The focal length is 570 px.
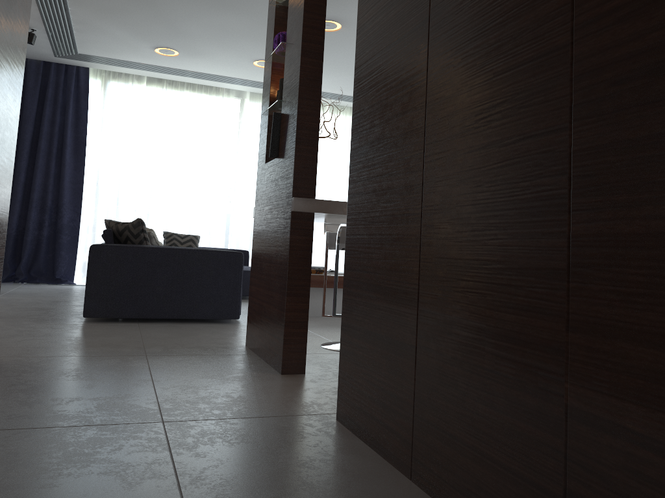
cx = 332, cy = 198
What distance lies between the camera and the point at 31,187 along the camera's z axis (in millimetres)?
6547

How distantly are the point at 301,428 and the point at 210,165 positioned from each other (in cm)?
591

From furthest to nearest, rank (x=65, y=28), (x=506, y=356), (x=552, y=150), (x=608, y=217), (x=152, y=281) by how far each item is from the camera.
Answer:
(x=65, y=28) > (x=152, y=281) > (x=506, y=356) > (x=552, y=150) > (x=608, y=217)

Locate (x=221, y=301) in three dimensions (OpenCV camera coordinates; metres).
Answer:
(-0.77, 0.72, 3.95)

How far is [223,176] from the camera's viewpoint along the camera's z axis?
7.38 metres

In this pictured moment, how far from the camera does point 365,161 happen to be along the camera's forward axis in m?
1.78

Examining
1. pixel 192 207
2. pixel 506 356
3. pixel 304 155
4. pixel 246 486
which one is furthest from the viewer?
pixel 192 207

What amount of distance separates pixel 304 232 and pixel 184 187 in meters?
5.01

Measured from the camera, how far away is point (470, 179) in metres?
1.24

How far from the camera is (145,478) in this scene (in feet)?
4.25

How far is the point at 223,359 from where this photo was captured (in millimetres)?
2702

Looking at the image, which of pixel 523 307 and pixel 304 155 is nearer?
pixel 523 307

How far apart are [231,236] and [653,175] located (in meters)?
6.87

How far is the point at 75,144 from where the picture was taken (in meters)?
6.74

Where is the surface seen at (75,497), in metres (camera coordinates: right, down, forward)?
(-0.53, 0.62, 1.18)

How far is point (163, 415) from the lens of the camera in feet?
5.80

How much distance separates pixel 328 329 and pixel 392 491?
2701mm

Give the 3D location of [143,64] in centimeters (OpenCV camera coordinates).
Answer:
(-215, -152, 654)

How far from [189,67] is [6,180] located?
4.49 metres

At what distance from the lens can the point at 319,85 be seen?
8.51 feet

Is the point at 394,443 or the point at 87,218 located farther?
the point at 87,218

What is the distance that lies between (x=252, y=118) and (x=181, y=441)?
622 centimetres

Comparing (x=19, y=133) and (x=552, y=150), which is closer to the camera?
(x=552, y=150)
